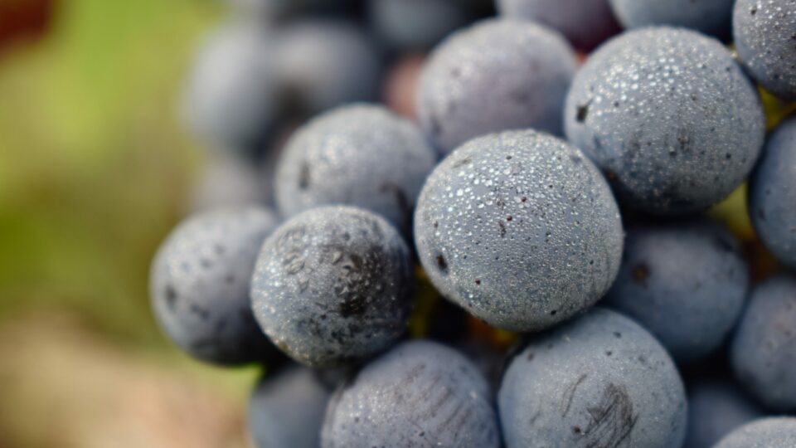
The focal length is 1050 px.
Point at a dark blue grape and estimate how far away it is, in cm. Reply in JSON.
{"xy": [519, 230], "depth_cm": 7.1}
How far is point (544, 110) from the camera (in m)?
0.084
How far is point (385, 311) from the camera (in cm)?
7.7
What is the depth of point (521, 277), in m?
0.072
